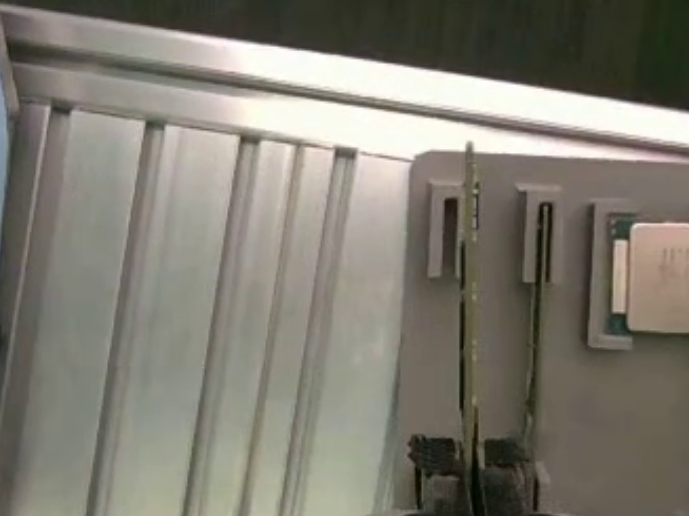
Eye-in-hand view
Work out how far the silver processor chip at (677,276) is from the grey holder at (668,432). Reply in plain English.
Around 2.6in, point to point.
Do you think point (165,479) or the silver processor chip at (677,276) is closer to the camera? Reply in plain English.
The silver processor chip at (677,276) is closer to the camera.
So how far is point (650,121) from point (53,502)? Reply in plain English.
It's about 11.5in.
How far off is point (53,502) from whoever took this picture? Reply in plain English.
Estimated at 14.2in.
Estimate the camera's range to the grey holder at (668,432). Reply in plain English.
12.8in.
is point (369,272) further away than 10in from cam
yes
